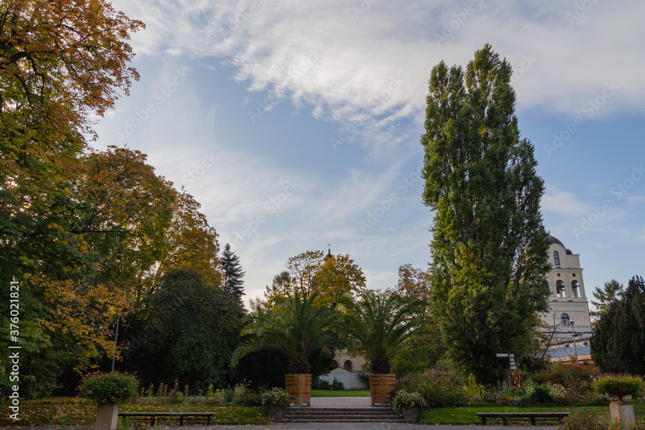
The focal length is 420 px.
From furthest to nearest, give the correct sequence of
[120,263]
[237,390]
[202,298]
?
[202,298] → [237,390] → [120,263]

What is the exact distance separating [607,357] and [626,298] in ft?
13.2

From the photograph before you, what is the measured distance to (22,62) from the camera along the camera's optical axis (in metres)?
10.1

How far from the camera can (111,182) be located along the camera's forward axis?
14031mm

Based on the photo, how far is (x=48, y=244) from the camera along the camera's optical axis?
32.0 feet

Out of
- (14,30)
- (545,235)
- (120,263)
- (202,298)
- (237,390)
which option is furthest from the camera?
(202,298)

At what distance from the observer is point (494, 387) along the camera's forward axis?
1859 cm

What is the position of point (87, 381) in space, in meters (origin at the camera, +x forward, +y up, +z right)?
(10.52, -4.17, -5.90)

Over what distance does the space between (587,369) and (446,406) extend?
9.66 m

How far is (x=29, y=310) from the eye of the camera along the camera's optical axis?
9922 millimetres

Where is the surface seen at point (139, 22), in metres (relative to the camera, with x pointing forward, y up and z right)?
(9.80, 4.51, -4.27)

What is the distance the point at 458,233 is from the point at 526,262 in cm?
348

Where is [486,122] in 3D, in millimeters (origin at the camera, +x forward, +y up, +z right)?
(22016, 4876, 8618)

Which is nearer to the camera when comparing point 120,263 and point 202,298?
point 120,263

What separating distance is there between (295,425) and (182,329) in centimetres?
1166

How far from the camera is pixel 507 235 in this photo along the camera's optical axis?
2030cm

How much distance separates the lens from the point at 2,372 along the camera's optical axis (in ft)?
32.5

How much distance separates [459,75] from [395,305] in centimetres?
1401

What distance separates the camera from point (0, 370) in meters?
9.74

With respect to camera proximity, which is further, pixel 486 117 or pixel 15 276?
pixel 486 117

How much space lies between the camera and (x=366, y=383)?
42438 mm

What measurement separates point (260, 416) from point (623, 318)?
76.0ft

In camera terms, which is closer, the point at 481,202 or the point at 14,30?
the point at 14,30
